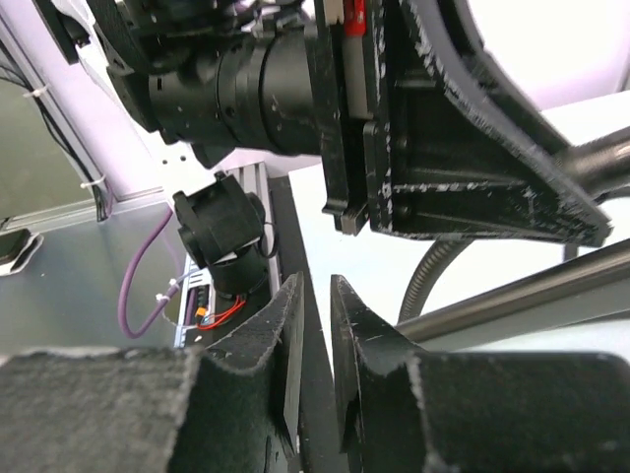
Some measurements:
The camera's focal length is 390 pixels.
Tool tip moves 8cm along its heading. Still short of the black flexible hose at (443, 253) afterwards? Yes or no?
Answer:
No.
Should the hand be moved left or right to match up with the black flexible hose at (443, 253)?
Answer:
Right.
